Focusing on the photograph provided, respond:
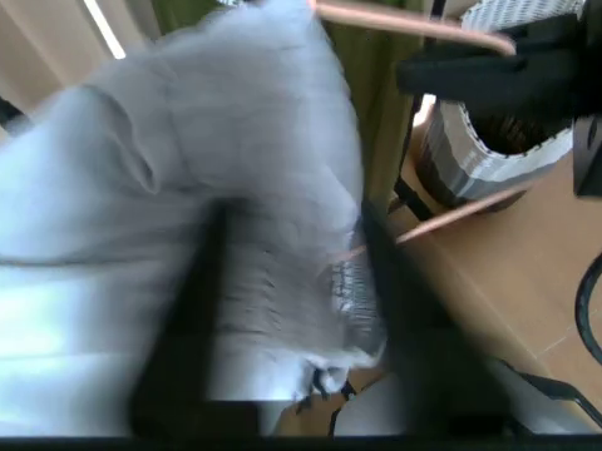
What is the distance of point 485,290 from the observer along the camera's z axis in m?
1.218

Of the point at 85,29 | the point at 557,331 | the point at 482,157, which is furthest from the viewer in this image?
the point at 557,331

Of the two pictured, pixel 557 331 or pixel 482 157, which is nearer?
pixel 482 157

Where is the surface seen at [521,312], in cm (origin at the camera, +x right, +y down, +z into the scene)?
(60.4, 24.2, 117.6)

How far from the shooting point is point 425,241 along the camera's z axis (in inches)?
51.21

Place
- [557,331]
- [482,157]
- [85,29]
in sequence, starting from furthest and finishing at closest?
[557,331]
[482,157]
[85,29]

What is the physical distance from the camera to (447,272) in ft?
4.134

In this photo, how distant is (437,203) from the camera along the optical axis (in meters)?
1.333

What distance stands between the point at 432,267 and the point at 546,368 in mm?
382

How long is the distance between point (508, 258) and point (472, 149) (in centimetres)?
44.7

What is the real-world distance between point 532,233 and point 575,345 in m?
0.322

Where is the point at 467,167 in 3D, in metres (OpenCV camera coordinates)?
(0.402, -0.144, 1.033)

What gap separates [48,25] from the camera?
0.596 metres

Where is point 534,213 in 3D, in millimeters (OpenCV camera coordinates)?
(693, -36, 1273)

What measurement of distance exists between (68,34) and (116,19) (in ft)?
0.268

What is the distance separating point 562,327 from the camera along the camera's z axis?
3.762 feet

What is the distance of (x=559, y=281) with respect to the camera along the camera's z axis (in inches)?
46.71

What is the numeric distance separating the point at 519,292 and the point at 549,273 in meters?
0.099

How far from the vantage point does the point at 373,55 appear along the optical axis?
51.9 cm

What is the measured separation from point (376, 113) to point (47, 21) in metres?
0.531

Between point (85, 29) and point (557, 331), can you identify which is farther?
point (557, 331)

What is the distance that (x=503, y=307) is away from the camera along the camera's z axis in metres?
1.189
